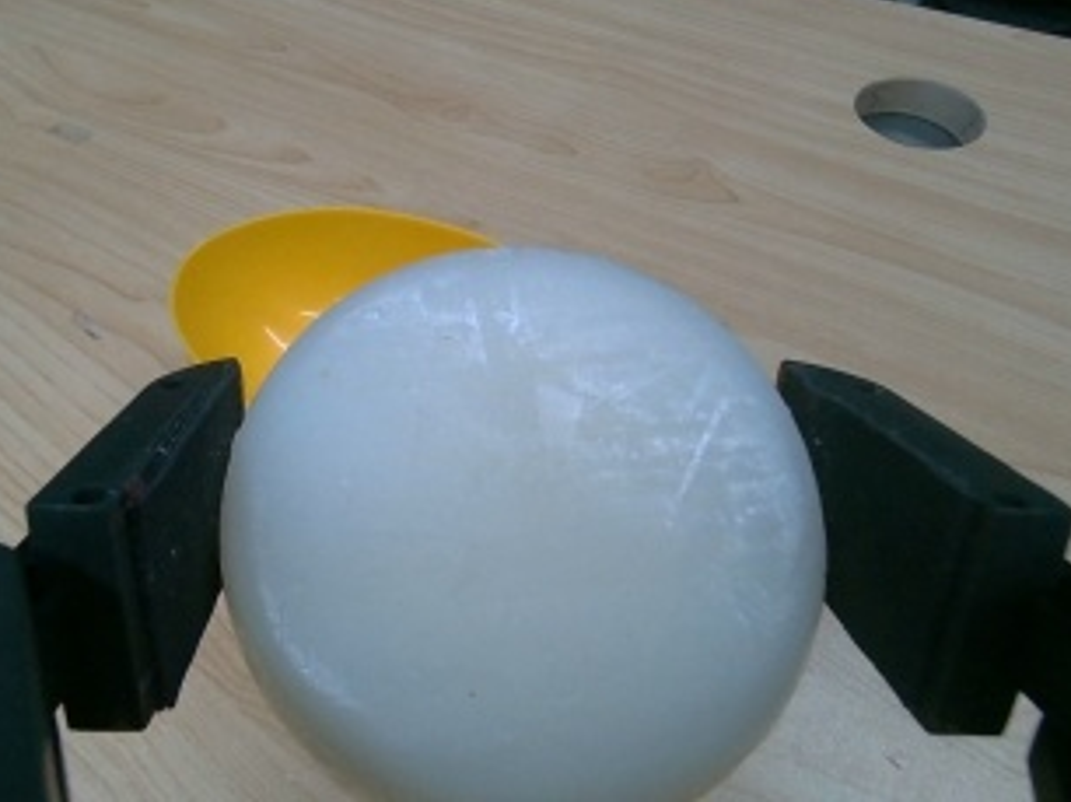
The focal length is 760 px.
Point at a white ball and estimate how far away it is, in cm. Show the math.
Location: (523, 548)
Opposite edges: (225, 525), (820, 525)
Size in the image = 820 - 225 = 595 px
True size ≈ 6.2 cm
Distance from the camera = focal length · true size / size in the image = 760 · 6.2 / 595 = 7.9 cm
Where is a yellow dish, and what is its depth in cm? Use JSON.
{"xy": [271, 271], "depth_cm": 22.1}
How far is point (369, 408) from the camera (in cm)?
8.0
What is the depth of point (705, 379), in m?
0.081
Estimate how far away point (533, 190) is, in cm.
30.1
